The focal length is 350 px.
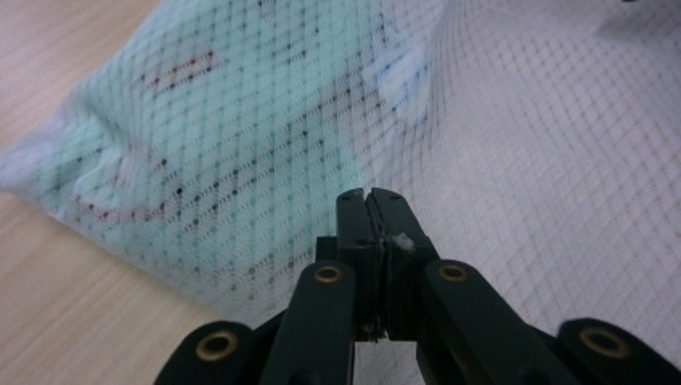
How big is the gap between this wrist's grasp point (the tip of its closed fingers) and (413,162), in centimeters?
5.1

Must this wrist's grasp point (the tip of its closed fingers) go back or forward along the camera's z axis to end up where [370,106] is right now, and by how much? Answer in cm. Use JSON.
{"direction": "forward", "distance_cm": 4.8}

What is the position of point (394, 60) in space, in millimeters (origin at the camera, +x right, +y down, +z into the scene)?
(26, -66, 172)

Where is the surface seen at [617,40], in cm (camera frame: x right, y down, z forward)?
(14.8, -8.1, 18.5)

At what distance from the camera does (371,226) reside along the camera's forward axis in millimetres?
86

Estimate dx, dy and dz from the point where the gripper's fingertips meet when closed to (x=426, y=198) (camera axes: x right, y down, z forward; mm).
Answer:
(27, -5, 34)

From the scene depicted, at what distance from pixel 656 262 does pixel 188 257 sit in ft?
0.588

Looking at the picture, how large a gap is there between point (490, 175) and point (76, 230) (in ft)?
0.571

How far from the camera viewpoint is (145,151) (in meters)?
0.145

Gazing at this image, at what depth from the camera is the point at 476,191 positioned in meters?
0.148

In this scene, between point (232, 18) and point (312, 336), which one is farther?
point (232, 18)

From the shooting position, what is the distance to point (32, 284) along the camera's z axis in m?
0.131

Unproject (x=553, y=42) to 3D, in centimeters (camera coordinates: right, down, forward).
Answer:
(11.4, -8.0, 18.5)

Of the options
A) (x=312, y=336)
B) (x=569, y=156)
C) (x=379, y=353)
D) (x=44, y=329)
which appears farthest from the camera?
(x=569, y=156)

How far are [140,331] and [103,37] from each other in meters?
0.163

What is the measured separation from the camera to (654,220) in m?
0.140

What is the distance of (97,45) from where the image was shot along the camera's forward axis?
189 mm

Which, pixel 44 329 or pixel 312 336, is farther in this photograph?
pixel 44 329

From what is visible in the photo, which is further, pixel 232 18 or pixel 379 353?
pixel 232 18

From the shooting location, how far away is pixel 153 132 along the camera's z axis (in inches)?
5.76

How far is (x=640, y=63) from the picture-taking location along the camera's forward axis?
0.178 metres

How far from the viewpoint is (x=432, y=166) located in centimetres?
15.3

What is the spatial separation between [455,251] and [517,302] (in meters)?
0.029

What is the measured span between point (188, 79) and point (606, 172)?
0.615ft

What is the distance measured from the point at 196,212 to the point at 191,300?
3.3 cm

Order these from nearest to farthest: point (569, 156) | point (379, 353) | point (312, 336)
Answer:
point (312, 336) < point (379, 353) < point (569, 156)

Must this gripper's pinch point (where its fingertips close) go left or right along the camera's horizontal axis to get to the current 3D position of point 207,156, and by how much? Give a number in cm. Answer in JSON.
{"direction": "left", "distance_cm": 6.5}
